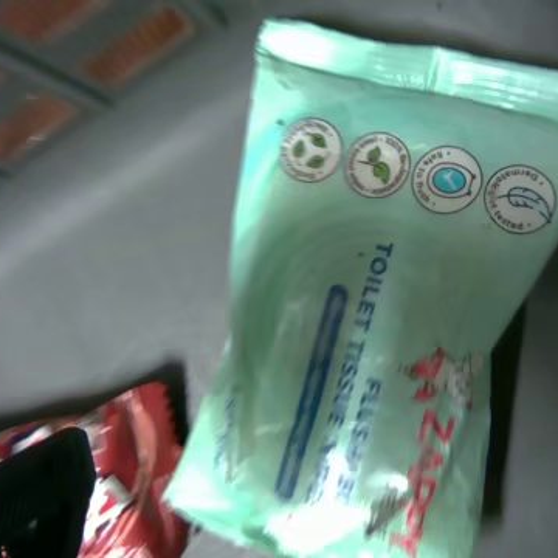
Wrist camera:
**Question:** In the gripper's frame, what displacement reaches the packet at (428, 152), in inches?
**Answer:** right: 0.9 in, up: 1.9 in, forward: 1.5 in

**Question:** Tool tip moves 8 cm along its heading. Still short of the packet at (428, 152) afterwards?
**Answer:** no

